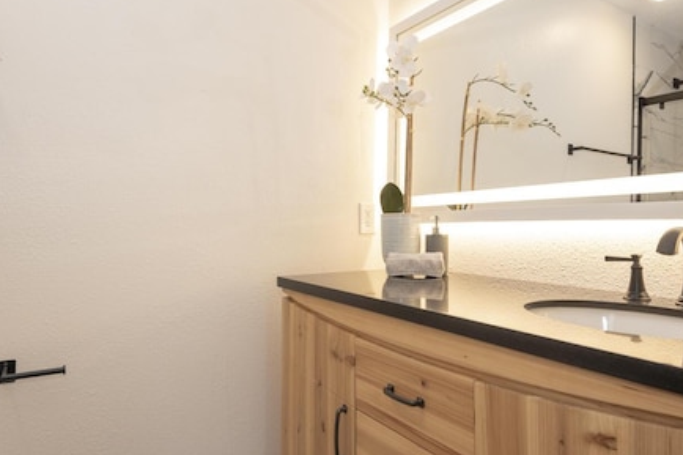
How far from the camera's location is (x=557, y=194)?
51.8 inches

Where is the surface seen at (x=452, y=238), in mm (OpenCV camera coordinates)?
(378, 42, 1641)

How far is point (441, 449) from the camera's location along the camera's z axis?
806mm

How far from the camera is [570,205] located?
1.27 meters

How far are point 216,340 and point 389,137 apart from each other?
1016mm

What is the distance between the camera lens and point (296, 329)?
1.34m

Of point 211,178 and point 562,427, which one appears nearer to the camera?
point 562,427

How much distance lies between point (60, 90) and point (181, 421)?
1.01 meters

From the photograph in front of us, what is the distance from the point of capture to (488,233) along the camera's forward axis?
1.53 metres

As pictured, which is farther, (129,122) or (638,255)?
(129,122)

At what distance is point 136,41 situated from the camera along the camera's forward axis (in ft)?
4.62

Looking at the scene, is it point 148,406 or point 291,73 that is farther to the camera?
point 291,73

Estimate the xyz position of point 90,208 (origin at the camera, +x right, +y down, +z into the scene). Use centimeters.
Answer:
(-70, -5, 132)

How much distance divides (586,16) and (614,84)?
0.22 meters

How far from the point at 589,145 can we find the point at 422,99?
22.3 inches

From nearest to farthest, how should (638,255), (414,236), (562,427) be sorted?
(562,427) → (638,255) → (414,236)

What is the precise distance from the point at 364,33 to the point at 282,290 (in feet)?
3.43

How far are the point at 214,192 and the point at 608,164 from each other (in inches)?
43.6

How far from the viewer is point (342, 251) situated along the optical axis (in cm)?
180

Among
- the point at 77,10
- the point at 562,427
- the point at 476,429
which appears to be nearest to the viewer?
the point at 562,427

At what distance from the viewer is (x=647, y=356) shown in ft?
1.79

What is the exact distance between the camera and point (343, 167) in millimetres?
1808

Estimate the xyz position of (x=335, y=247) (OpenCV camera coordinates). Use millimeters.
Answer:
(-22, 80, 1777)
